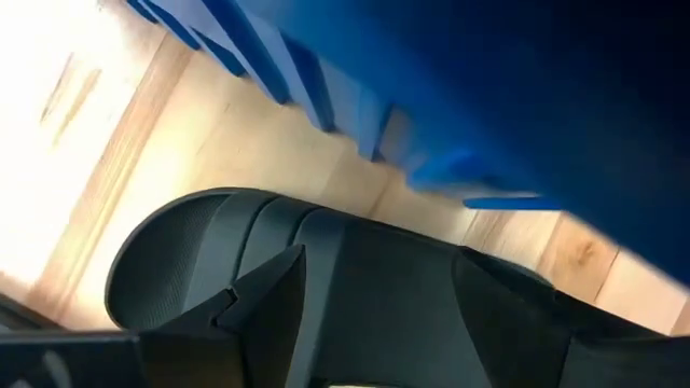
Operator: Compared with the point at column 551, row 354, is the point at column 104, row 343 farther from the camera?
a. Yes
b. No
Robot: b. No
Operator: distance camera the point at column 270, row 319
a. 0.136 m
b. 0.072 m
Robot: b. 0.072 m
Operator: the depth at the point at column 611, row 347?
a. 0.222 m
b. 0.049 m
c. 0.104 m
d. 0.474 m
Robot: b. 0.049 m
Operator: Now find how far the point at column 542, row 309 is from the point at column 219, row 359.
a. 0.019 m
b. 0.033 m
c. 0.057 m
Robot: c. 0.057 m
